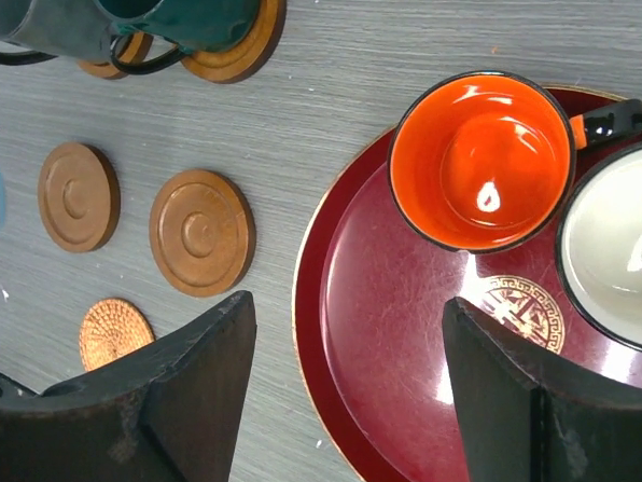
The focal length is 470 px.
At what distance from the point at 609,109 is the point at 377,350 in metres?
0.220

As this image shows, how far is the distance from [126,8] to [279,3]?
0.351 feet

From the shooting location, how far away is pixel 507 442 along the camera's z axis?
0.273 ft

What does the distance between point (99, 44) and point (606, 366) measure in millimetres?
459

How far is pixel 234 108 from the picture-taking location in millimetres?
393

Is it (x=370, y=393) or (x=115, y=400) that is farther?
(x=370, y=393)

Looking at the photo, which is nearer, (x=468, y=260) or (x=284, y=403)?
(x=468, y=260)

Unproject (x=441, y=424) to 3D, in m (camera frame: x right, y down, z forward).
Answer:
(0.087, 0.131, 0.325)

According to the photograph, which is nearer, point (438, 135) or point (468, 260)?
point (438, 135)

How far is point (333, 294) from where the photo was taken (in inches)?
14.09

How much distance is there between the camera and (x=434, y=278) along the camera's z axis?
320mm

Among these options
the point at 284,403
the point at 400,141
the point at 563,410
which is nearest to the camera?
the point at 563,410

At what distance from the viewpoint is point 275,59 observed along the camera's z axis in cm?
37.1

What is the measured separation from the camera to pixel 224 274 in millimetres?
399

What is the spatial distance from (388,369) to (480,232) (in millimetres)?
132

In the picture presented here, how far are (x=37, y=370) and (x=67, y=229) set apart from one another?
18.3 centimetres

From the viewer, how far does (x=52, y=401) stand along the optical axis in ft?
0.221

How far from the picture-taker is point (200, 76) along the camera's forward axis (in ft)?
1.280

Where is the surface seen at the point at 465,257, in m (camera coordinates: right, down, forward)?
(0.098, 0.011, 0.308)

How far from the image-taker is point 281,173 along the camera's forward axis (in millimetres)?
376

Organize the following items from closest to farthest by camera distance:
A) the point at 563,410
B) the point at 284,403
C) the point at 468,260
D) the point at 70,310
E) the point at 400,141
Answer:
the point at 563,410 → the point at 400,141 → the point at 468,260 → the point at 284,403 → the point at 70,310

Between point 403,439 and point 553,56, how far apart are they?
281mm

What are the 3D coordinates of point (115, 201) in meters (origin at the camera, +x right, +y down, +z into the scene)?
(-0.195, -0.038, 0.461)
